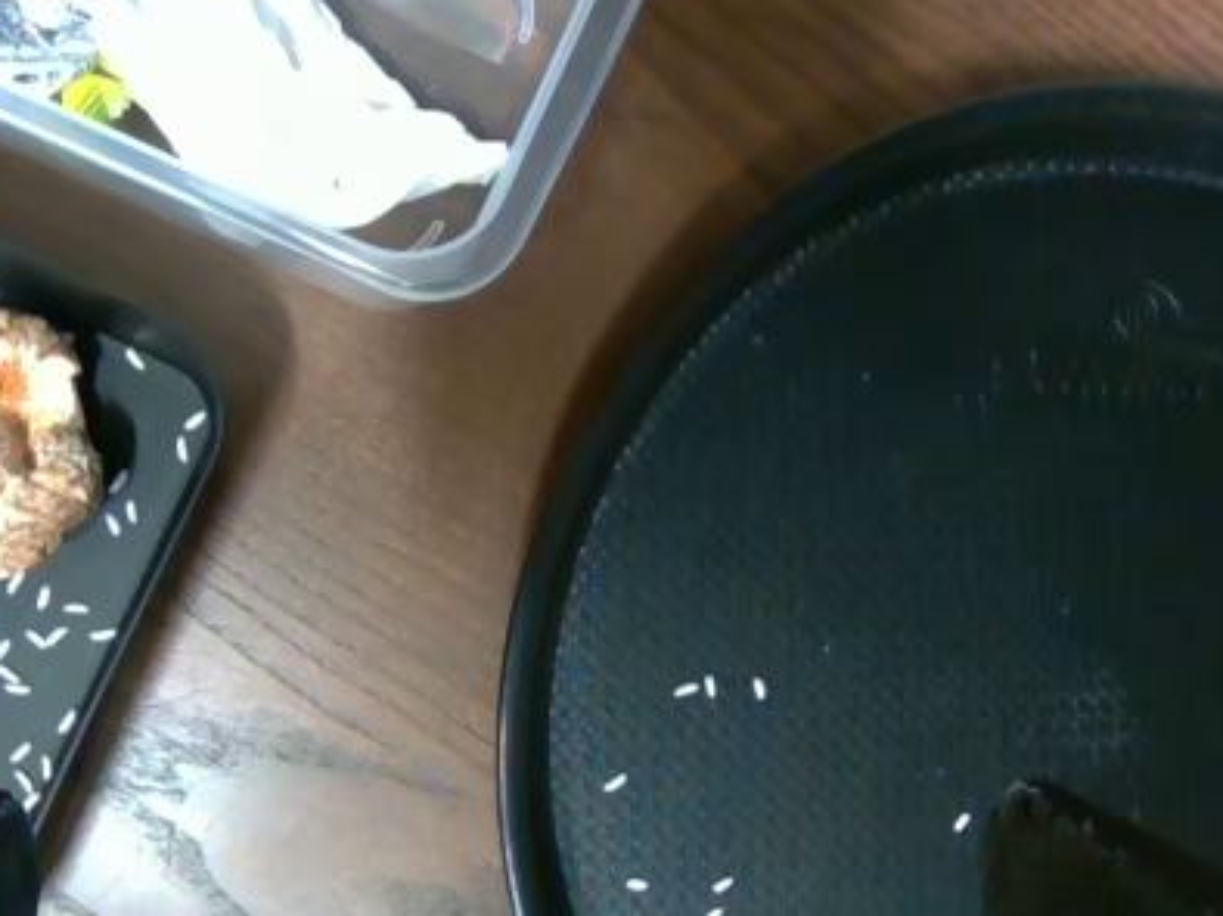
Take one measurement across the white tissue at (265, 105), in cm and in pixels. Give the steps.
Real span ~ 5.2 cm
Opposite edges: (206, 176), (337, 19)
Apparent span = sqrt((337 - 206)**2 + (176 - 19)**2) = 204 px
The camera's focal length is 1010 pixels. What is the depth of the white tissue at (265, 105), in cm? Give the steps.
Depth = focal length * real span / apparent span = 1010 * 5.2 / 204 = 25.7 cm
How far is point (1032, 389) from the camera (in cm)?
29.2
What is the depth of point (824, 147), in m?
0.29
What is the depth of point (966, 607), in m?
0.29
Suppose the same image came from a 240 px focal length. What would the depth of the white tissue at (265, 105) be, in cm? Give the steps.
Depth = focal length * real span / apparent span = 240 * 5.2 / 204 = 6.1 cm
